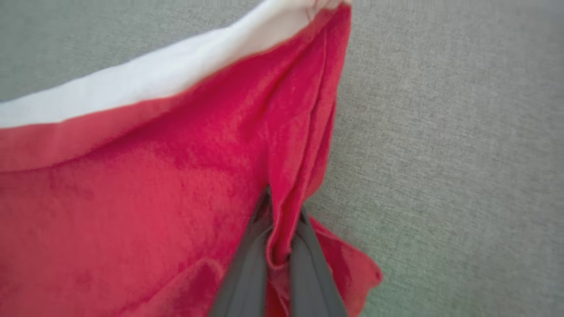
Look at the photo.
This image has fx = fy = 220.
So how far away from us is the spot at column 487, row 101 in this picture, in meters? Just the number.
0.106
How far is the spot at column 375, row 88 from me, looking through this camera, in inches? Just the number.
4.5
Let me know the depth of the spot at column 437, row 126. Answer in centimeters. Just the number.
10.6
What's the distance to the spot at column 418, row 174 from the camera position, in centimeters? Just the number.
10.2
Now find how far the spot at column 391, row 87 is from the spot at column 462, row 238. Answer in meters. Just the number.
0.080
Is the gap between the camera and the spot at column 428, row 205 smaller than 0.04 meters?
No
